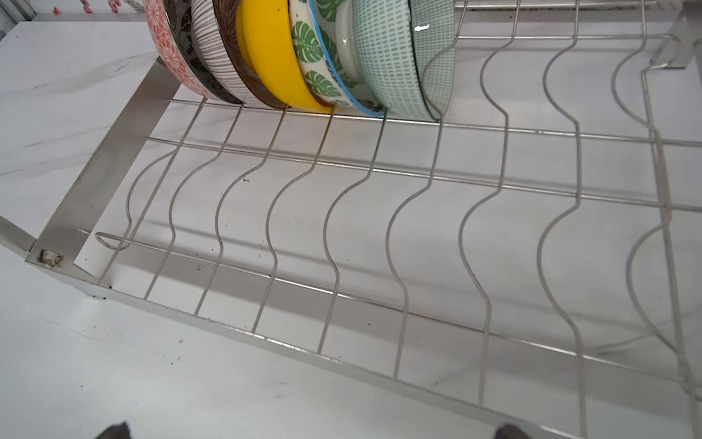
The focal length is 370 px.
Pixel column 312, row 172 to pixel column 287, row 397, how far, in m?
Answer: 0.149 meters.
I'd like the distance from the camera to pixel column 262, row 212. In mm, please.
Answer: 273 millimeters.
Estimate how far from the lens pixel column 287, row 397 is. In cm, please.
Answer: 21.2 centimeters.
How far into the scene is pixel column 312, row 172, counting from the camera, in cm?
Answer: 28.2 centimeters.
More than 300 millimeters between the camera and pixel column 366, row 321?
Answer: No.
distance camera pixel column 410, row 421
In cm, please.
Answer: 20.0 centimeters.
